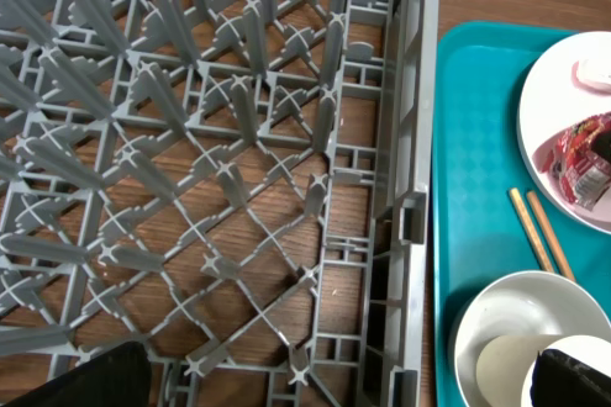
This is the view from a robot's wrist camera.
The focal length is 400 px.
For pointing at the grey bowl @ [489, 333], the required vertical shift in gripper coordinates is down.
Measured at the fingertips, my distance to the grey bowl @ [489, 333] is 25.2 cm.
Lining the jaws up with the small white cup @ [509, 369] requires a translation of 10.6 cm right and 12.2 cm down.
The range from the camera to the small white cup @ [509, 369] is 25.3 cm.
